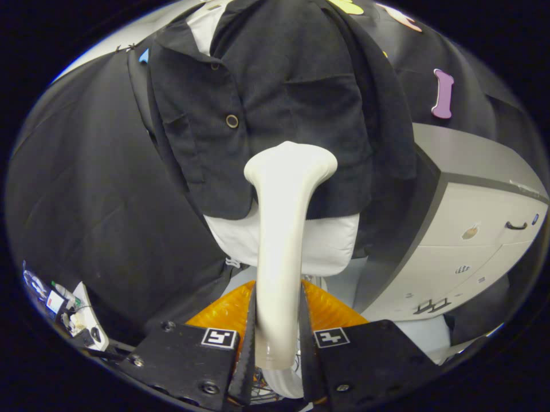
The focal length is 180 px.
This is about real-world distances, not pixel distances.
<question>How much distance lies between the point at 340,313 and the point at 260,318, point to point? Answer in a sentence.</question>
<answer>In the real scene, the point at 340,313 and the point at 260,318 are separated by 0.053 m, point to point.</answer>
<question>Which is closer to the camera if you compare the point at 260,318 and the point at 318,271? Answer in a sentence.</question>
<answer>Between the point at 260,318 and the point at 318,271, the one more in the foreground is the point at 260,318.</answer>
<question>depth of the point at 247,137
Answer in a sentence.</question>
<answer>Seen from the camera, the point at 247,137 lies at a depth of 0.258 m.</answer>
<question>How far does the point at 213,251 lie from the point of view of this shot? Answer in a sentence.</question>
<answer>The depth of the point at 213,251 is 1.248 m.</answer>
